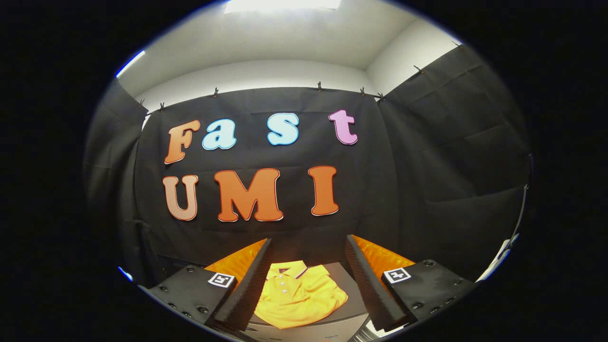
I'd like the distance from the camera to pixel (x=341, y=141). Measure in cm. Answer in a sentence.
The camera is separated from pixel (x=341, y=141) by 100.0 cm.
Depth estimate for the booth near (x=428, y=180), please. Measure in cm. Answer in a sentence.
The range from the camera to the booth near (x=428, y=180) is 74.5 cm.
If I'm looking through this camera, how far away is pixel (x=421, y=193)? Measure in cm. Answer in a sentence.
From the lens, pixel (x=421, y=193) is about 78.5 cm away.
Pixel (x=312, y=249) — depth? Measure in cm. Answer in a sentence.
Pixel (x=312, y=249) has a depth from the camera of 80.0 cm.
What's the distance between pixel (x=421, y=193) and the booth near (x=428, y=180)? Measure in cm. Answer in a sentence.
In the real scene, pixel (x=421, y=193) and the booth near (x=428, y=180) are separated by 10.4 cm, point to point.
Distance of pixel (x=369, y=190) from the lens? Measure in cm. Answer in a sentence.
The distance from the camera to pixel (x=369, y=190) is 94.9 cm.
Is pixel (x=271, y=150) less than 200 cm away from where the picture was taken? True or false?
true
